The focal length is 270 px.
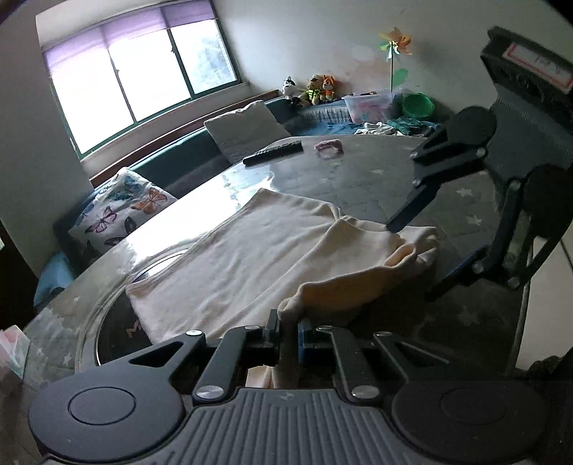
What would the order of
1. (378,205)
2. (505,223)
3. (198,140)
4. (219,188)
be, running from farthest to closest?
(198,140)
(219,188)
(378,205)
(505,223)

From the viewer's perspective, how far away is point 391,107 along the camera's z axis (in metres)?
1.60

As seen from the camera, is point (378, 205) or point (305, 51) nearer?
point (378, 205)

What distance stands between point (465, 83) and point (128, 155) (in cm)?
265.4

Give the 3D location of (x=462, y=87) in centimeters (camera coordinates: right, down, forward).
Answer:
(118.1, -111.7, 126.0)

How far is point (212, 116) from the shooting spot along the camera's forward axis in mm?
2377

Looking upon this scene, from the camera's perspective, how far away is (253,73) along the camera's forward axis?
2558mm

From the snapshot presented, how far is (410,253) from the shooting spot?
0.665 ft

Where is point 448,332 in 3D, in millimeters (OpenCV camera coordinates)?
(126, 63, 175)

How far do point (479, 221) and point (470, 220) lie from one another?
1.2cm

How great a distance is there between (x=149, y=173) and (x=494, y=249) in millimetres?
1978

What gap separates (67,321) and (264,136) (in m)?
1.99

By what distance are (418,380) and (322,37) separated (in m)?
2.56

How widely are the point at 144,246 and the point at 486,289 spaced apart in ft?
1.80

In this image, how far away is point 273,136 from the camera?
205.5 cm

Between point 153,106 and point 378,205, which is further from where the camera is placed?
point 153,106

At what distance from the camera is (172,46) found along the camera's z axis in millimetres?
2060

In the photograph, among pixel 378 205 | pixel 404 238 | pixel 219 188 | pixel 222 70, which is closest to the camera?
pixel 404 238

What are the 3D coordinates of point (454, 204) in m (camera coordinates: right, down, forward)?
(0.218, -0.063, 0.297)

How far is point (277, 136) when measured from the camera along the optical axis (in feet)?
6.79

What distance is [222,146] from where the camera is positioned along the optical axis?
192.9 cm

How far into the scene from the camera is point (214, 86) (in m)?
2.58

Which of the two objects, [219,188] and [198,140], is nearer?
[219,188]
